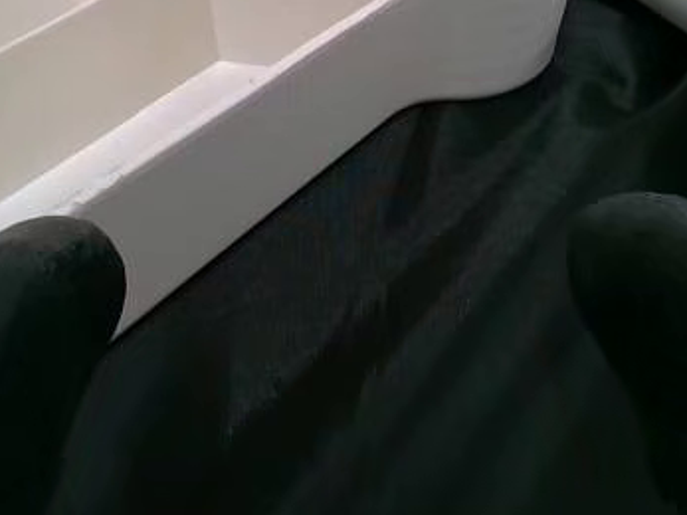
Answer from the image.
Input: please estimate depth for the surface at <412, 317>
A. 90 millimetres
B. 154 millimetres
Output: B
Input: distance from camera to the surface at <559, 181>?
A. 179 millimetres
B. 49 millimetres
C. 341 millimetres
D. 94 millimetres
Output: A
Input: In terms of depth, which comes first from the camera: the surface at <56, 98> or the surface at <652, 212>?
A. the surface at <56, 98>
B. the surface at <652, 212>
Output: B
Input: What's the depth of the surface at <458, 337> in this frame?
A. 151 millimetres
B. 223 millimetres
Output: A
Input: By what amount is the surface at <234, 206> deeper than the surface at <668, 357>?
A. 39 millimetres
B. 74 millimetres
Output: B
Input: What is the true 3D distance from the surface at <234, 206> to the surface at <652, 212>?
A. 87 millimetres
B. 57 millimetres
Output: A
